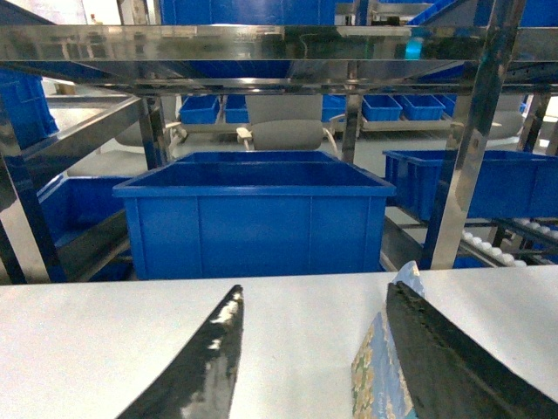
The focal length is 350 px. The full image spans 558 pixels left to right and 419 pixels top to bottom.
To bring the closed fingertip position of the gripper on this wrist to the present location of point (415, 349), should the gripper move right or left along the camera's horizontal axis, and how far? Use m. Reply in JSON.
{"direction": "right", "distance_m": 0.023}

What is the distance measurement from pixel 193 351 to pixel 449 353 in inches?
2.10

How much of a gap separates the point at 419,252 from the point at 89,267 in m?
0.66

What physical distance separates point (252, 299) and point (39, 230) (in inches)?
13.53

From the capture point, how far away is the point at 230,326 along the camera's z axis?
8.0 centimetres

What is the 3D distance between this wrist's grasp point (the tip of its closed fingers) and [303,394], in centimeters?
32.3

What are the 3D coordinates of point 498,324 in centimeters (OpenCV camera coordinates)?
(28.2, 14.5, 47.2)

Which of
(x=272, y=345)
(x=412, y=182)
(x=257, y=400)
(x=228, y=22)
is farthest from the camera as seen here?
(x=412, y=182)

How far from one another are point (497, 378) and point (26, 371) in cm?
50.0

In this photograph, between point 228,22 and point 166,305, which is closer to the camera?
point 166,305

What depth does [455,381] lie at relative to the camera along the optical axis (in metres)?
0.07

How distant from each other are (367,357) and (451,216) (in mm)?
290

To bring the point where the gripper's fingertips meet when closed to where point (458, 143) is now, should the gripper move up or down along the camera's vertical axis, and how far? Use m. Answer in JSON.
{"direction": "up", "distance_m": 0.126}

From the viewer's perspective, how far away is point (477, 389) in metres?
0.07

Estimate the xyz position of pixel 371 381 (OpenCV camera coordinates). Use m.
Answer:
(0.077, 0.153, 0.326)

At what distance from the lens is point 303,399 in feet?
1.22

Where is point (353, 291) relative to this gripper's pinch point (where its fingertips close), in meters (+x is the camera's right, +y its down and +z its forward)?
(0.089, 0.089, 0.430)

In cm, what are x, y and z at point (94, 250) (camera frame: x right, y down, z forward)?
(-43.1, 7.5, 77.4)

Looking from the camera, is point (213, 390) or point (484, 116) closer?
point (213, 390)

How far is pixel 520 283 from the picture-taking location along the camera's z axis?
1.793 feet

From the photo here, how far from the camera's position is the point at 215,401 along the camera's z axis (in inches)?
2.90

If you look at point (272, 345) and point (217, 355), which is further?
point (272, 345)

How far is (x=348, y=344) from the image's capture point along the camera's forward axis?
439mm

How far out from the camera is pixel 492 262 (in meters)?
0.77

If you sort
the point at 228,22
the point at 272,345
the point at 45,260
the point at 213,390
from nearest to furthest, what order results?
the point at 213,390
the point at 272,345
the point at 45,260
the point at 228,22

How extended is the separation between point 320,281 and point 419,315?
47.1 cm

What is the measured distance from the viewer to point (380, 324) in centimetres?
33.7
